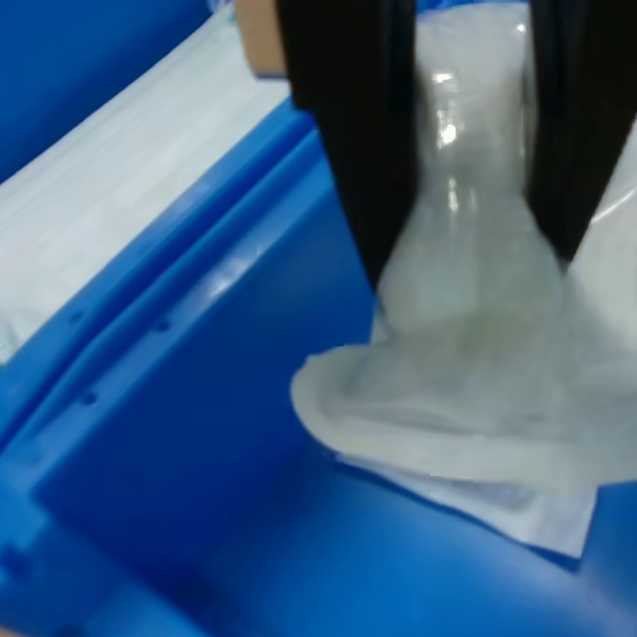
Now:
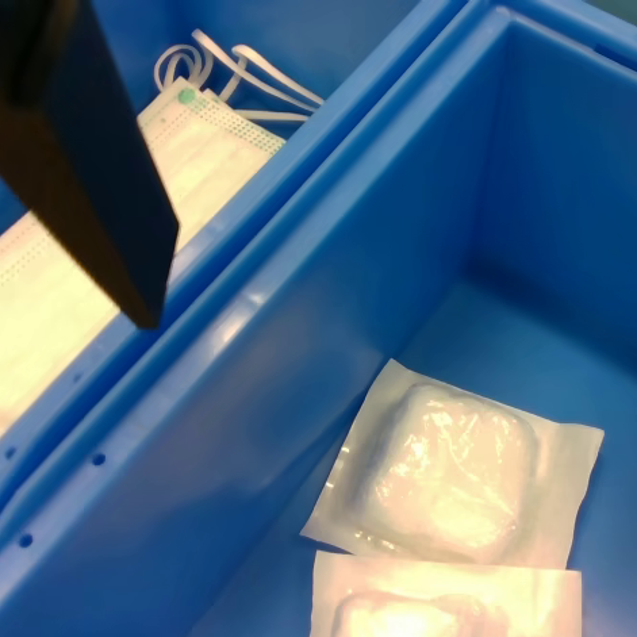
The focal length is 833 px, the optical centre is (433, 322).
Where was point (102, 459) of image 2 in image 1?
[167, 326]
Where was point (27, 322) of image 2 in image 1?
[76, 231]
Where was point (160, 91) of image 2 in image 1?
[211, 15]
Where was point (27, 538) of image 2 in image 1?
[92, 397]
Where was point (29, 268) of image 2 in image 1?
[78, 179]
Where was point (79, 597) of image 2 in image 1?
[135, 467]
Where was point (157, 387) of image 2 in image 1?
[220, 264]
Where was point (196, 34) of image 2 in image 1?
out of view
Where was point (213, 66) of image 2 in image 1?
out of view
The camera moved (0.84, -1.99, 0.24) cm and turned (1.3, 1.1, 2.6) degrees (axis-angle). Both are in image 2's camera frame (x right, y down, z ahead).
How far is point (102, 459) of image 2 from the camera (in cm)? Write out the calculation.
Match in image 1: (167, 326)
Lens distortion: small
Corrected for the turn = (167, 326) rotated by (-1.3, -1.1, -2.6) degrees = (150, 357)
Shift in y = 357 - 459 = -102 px
Pixels from centre = 357 - 322 = 35 px
Depth = (focal length × move down - pixels from centre × move ahead) / shift = (833 × (-1.99) - 35 × 0.24) / (-102) = (-1657.67 - 8.4) / (-102) = -1666.07 / (-102) = 16.3 cm
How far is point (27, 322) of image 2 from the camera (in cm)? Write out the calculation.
Match in image 1: (76, 231)
Lens distortion: small
Corrected for the turn = (76, 231) rotated by (-1.3, -1.1, -2.6) degrees = (54, 266)
Shift in y = 266 - 322 = -56 px
Pixels from centre = 266 - 322 = -56 px
Depth = (focal length × move down - pixels from centre × move ahead) / shift = (833 × (-1.99) - (-56) × 0.24) / (-56) = (-1657.67 - (-13.44)) / (-56) = -1644.23 / (-56) = 29.4 cm
